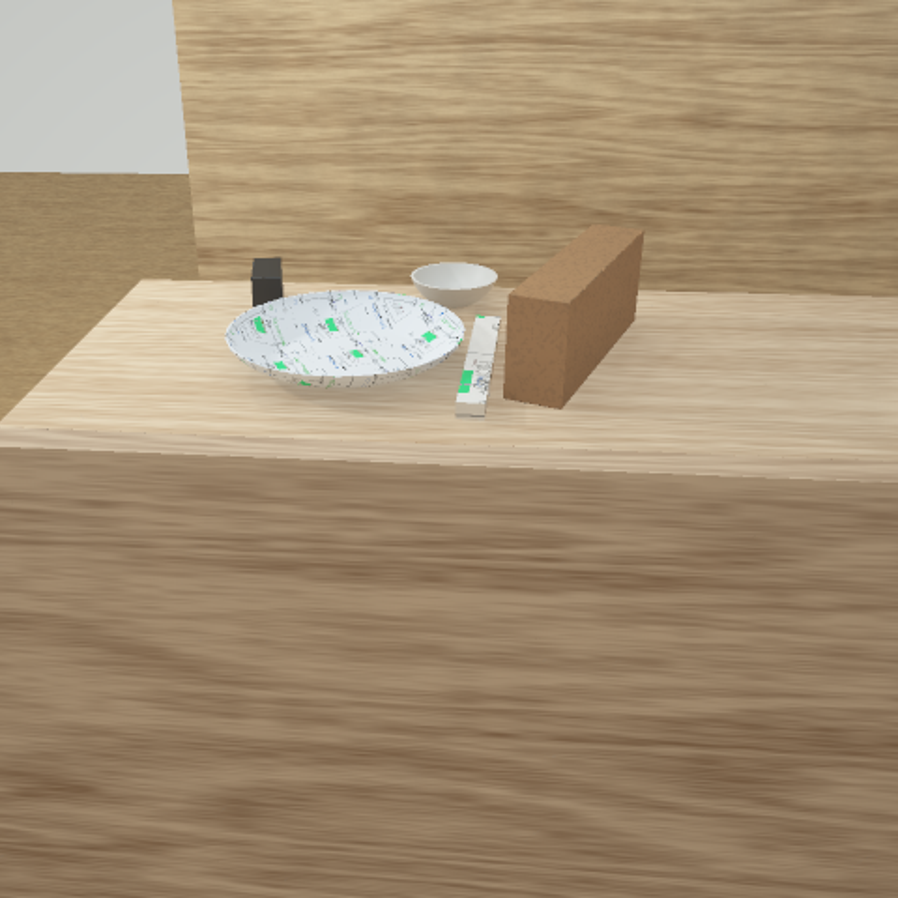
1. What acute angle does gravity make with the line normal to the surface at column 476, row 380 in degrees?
0
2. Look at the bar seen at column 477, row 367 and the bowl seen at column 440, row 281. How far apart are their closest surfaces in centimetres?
4.6
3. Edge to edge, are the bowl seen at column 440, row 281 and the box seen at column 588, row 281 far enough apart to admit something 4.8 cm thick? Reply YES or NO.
YES.
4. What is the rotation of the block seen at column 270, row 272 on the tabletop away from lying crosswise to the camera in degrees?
82
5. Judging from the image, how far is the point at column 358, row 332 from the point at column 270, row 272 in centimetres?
13.6
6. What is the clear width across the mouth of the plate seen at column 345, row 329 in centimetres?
22.9
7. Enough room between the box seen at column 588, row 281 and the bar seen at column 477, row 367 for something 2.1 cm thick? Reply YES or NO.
NO.
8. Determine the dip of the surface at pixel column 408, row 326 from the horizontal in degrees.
27
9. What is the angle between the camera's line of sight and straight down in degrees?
62
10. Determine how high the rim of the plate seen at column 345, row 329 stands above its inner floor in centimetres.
2.9
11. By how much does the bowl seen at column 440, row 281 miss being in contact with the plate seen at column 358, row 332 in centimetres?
3.8
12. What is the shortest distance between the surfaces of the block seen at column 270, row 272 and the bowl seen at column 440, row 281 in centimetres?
14.5
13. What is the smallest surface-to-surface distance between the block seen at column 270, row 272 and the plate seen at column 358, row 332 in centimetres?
3.7
